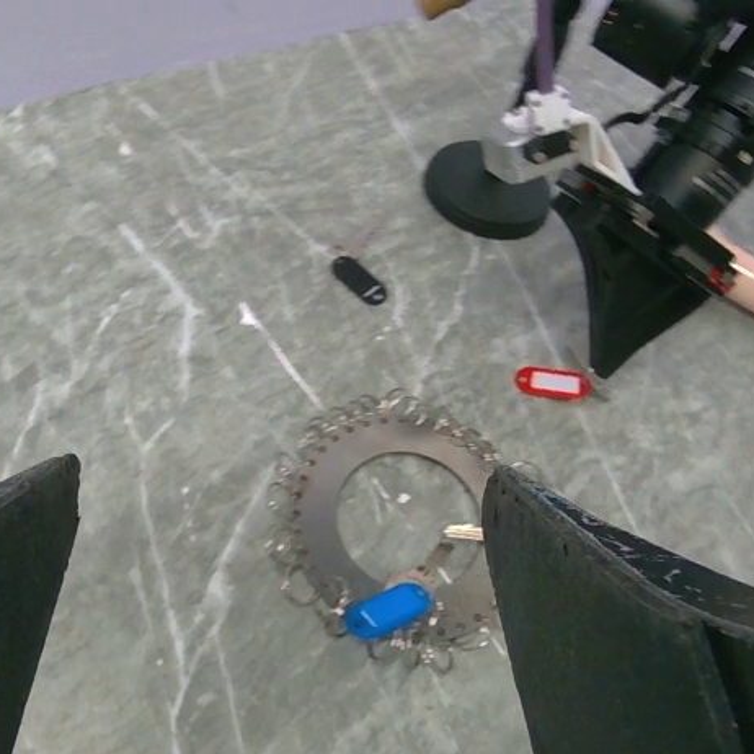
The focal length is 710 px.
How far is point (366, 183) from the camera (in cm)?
57.9
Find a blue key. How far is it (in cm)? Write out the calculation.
Location: (390, 611)
Edges: (346, 629), (429, 594)
Size in the image = √((429 − 346)² + (629 − 594)²) = 90 px
Actual size ≈ 4.7 cm
Depth = focal length × actual size / size in the image = 710 × 4.7 / 90 = 37.1 cm
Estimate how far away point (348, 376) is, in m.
0.465
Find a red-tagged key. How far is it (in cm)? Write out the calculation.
Location: (558, 384)
Edges: (514, 378), (592, 389)
Size in the image = √((592 − 514)² + (389 − 378)²) = 79 px
Actual size ≈ 5.5 cm
Depth = focal length × actual size / size in the image = 710 × 5.5 / 79 = 49.4 cm
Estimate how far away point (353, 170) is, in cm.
58.8
